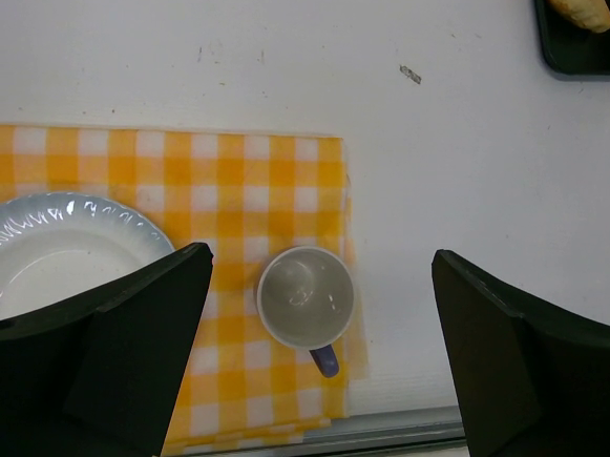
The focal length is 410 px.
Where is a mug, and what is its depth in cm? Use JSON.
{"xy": [305, 298], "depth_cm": 39.5}
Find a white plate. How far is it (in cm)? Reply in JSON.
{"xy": [66, 242], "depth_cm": 35.5}
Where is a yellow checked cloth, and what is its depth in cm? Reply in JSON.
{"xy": [250, 194], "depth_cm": 40.6}
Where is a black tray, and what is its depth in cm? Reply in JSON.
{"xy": [572, 49], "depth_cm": 55.4}
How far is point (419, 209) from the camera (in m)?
0.472
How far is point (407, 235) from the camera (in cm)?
46.6
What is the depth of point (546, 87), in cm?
54.1
